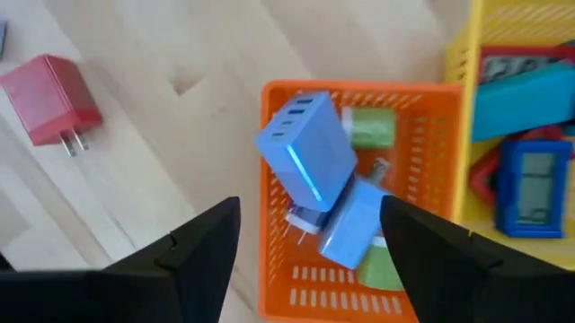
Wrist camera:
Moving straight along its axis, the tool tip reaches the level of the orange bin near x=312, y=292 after 66 millimetres.
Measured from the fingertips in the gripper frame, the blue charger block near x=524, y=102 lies 132 millimetres to the right, 27 millimetres up and 80 millimetres forward.
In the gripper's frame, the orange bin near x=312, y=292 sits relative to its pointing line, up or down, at 106 millimetres down.
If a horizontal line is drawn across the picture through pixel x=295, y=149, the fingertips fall below it.
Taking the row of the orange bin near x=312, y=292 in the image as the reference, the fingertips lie above it.
